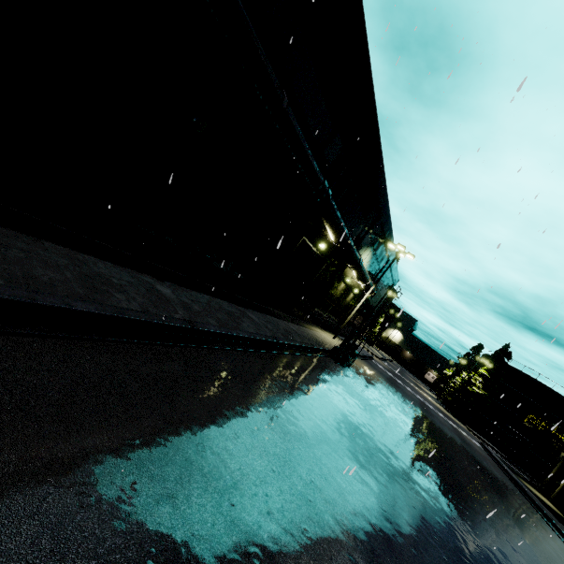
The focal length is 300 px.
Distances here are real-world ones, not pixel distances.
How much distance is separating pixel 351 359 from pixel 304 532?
15.5 metres

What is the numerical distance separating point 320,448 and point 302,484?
1.71 m

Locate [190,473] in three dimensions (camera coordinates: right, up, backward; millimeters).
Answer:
(-1108, -2339, -3614)

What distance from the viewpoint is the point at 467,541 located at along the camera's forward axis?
7299mm

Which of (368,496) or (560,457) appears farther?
(560,457)

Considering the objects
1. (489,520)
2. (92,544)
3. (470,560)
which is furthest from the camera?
(489,520)

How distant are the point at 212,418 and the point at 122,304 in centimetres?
276

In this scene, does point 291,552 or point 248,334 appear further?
point 248,334

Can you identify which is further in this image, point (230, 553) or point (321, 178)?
point (321, 178)

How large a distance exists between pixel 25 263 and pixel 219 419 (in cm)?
399

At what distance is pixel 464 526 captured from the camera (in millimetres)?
8072

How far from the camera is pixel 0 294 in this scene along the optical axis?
3769 mm

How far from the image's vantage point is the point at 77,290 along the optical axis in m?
5.11

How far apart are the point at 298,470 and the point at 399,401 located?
62.3 ft

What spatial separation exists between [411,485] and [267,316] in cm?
877

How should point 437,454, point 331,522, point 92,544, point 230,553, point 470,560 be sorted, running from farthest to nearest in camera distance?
point 437,454 → point 470,560 → point 331,522 → point 230,553 → point 92,544

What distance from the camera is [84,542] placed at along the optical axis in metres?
2.35

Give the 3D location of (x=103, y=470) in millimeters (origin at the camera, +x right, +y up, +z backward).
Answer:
(-1768, -1874, -2964)

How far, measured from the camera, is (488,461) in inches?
993

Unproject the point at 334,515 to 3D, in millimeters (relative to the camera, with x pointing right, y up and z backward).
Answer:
(843, -3753, -4723)

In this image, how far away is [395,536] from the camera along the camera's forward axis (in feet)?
17.6

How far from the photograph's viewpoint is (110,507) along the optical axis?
8.88ft

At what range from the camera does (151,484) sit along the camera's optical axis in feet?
10.4
